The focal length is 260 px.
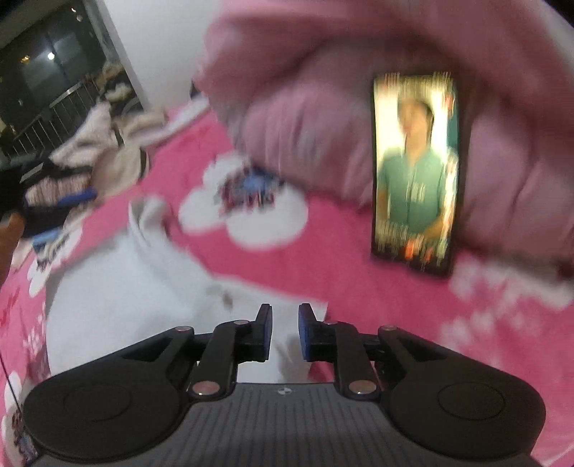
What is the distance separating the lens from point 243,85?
0.253m

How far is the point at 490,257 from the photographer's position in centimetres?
17.2

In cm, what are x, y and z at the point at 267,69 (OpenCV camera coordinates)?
(-1.9, -18.1, 23.1)

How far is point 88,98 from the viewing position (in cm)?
211.5

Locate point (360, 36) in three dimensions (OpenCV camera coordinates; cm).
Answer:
(5.9, -16.7, 15.8)

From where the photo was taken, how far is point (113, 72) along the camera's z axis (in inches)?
55.74

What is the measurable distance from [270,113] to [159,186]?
26.6 centimetres

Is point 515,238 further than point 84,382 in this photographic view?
Yes

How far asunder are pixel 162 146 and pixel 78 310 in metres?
0.471

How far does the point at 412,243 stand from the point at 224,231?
7.58 inches

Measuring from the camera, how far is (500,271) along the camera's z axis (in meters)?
0.162

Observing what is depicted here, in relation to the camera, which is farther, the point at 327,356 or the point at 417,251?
the point at 417,251

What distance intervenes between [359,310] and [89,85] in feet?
11.562

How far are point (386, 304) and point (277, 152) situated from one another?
18.7 cm

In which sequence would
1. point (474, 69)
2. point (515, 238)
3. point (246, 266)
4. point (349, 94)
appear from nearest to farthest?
1. point (474, 69)
2. point (515, 238)
3. point (349, 94)
4. point (246, 266)

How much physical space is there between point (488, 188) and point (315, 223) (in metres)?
0.161

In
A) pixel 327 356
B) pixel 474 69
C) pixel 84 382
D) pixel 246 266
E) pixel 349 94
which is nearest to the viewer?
pixel 84 382

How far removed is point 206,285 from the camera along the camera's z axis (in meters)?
0.218

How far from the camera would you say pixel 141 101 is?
5.149ft

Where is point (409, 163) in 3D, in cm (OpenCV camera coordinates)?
(9.2, -6.2, 17.9)

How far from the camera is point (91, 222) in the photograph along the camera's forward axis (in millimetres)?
427

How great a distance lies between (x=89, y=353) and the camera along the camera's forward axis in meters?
0.200
